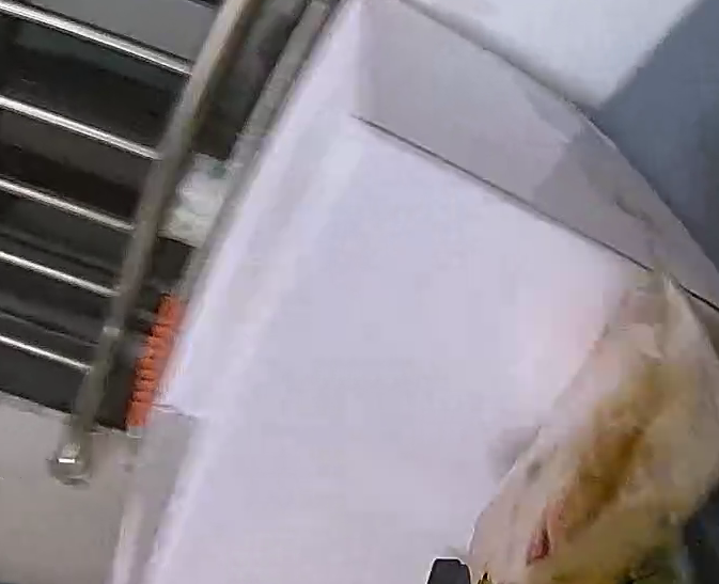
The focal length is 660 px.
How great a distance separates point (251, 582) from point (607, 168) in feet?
0.548

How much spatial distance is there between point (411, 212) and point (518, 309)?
3.0 centimetres

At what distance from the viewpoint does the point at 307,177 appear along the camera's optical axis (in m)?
0.321

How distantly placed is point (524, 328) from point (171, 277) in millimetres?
1012

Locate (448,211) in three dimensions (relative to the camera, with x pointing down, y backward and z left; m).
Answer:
(-0.014, -0.113, -0.015)

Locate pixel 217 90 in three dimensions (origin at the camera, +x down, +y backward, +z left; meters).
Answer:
(-0.254, -0.791, 0.186)

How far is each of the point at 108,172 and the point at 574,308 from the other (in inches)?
33.82

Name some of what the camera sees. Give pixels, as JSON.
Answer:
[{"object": "pale snack packet", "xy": [610, 466]}]

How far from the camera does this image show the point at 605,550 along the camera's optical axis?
0.293 ft

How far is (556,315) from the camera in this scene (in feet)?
0.413

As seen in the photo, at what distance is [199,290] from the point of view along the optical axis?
1.230ft

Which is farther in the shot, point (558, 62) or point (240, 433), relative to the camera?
point (558, 62)

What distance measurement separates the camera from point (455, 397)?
13.7cm

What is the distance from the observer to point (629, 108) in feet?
0.853

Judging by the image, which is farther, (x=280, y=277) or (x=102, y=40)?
(x=102, y=40)

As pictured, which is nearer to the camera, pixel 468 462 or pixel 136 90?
pixel 468 462

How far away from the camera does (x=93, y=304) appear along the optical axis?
3.352ft

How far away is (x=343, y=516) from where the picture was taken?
0.159m
